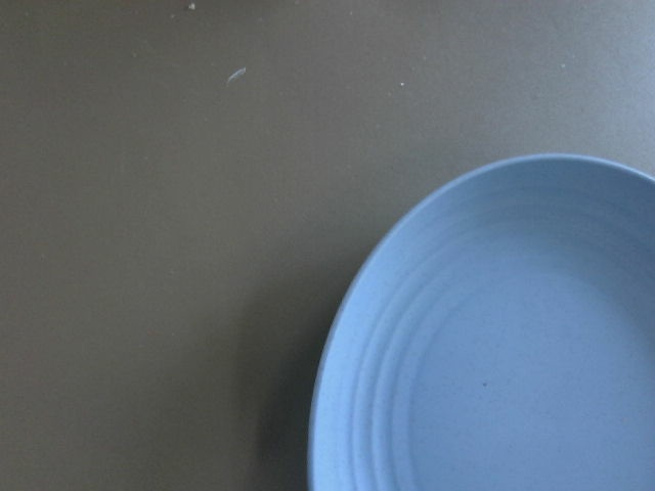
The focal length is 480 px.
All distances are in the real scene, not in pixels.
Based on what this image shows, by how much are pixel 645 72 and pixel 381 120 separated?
0.516ft

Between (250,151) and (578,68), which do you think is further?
(578,68)

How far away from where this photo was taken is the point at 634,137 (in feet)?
0.80

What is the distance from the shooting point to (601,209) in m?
0.21

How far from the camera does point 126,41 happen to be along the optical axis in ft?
0.63

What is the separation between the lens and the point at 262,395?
18.0 cm

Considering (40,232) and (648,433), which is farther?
(648,433)

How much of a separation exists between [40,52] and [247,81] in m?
0.08

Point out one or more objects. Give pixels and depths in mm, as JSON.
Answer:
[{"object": "plate", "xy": [512, 349], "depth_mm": 204}]

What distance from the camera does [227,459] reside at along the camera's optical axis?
6.81 inches

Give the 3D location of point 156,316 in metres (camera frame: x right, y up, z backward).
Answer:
(-0.064, -0.025, -0.176)

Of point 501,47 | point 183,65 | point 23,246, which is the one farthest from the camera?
point 501,47

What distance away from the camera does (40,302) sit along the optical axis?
16.8 cm

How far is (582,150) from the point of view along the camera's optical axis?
235 mm

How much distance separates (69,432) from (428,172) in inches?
6.81

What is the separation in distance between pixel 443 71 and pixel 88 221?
0.17 meters

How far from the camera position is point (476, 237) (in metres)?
0.20

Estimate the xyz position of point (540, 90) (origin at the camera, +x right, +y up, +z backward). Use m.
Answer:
(0.106, 0.078, -0.236)
